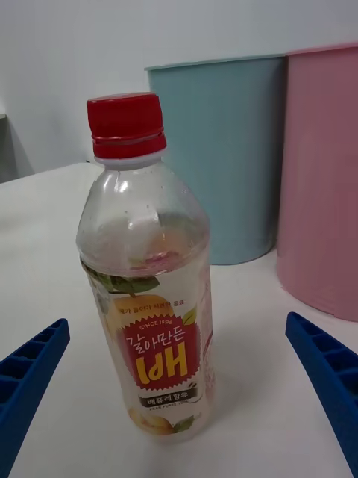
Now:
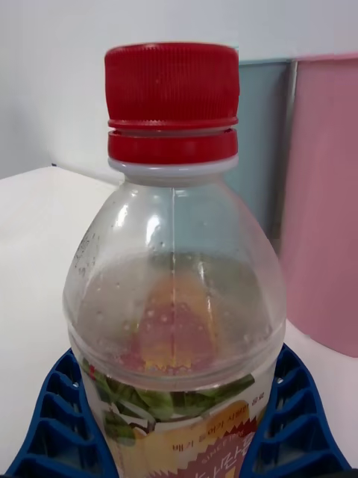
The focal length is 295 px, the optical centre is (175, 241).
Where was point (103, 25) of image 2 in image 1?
[133, 31]
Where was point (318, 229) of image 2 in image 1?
[305, 199]
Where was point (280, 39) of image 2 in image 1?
[288, 38]
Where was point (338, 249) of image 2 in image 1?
[321, 216]
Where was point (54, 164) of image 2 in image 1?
[87, 161]
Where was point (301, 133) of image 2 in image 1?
[291, 115]
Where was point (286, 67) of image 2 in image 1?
[282, 60]
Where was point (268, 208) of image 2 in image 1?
[269, 187]
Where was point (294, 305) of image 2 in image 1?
[289, 272]
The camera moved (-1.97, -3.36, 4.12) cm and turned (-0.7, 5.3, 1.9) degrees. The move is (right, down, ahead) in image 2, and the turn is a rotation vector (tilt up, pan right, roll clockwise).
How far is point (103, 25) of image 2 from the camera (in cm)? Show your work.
Match in image 1: (133, 31)
Lens distortion: small
Corrected for the turn = (133, 31) rotated by (0.7, -5.3, -1.9) degrees = (97, 23)
Parallax in x = 97 - 103 = -6 px, too small to triangulate
Depth by eye ~ 48.0 cm
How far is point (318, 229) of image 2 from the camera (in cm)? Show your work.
Match in image 1: (305, 199)
Lens distortion: small
Corrected for the turn = (305, 199) rotated by (0.7, -5.3, -1.9) degrees = (272, 193)
Parallax in x = 272 - 318 = -46 px
Pixels from centre = 272 - 175 = 97 px
Depth = (focal length * move right - pixels from centre * move ahead) / parallax = (295 * (-1.97) - 97 * 4.12) / (-46) = (-581.15 - 399.64) / (-46) = -980.79 / (-46) = 21.3 cm
